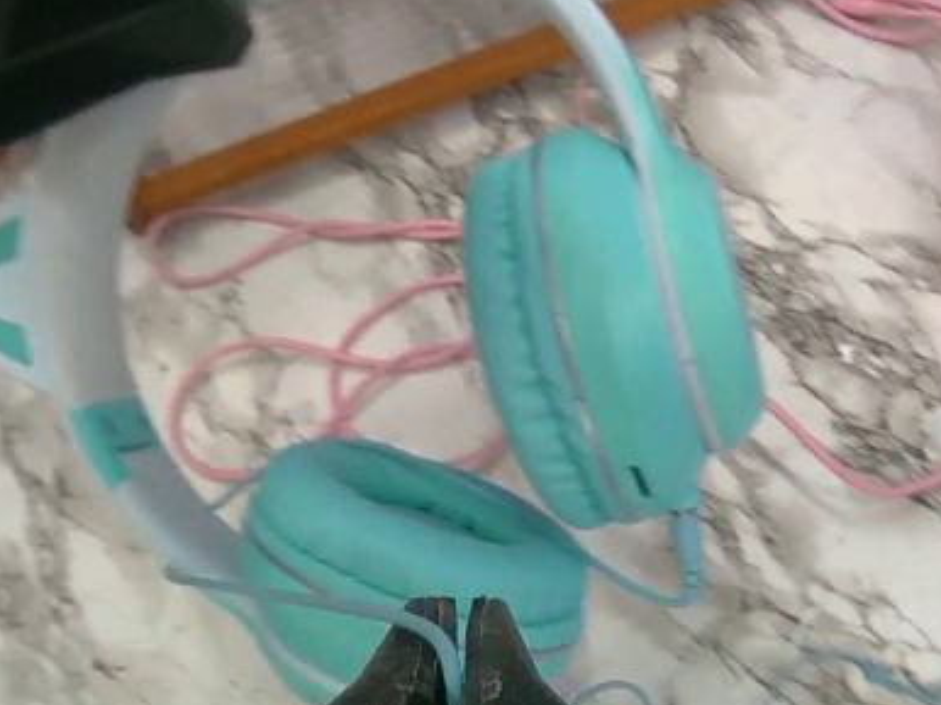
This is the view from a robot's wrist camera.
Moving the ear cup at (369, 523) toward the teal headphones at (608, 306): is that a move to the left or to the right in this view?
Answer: right
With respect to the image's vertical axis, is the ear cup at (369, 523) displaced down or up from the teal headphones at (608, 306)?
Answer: down
